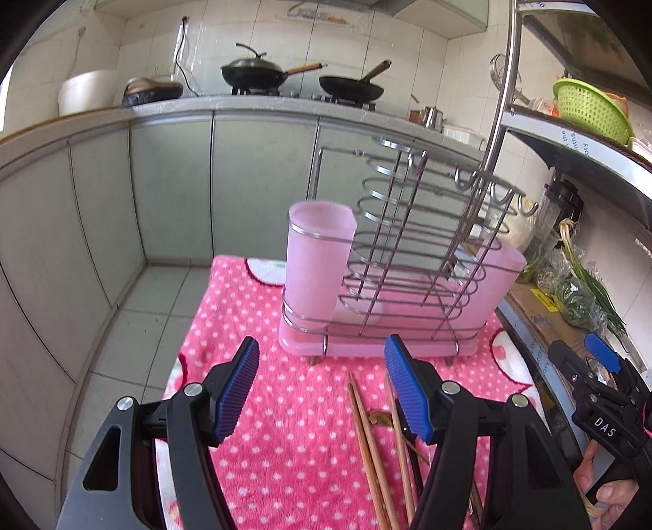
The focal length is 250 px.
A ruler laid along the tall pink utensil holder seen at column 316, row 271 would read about 14 cm.
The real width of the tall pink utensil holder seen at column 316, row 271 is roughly 5 cm.
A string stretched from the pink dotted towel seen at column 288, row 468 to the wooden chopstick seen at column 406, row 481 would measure 11 cm.
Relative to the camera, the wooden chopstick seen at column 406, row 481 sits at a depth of 17 cm.
